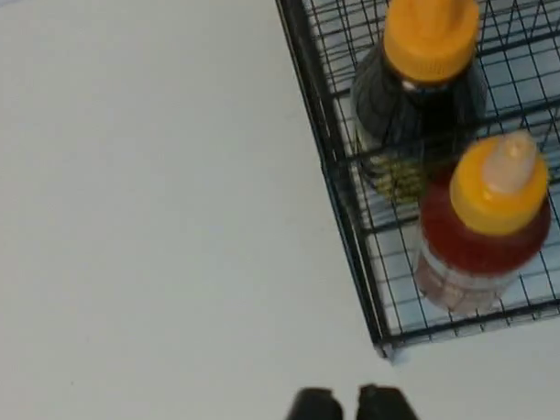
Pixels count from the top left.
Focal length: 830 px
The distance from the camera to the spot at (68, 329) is 47.7 cm.
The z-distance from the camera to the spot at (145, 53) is 51.3 cm.
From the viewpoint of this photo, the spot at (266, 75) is 49.5 cm away.
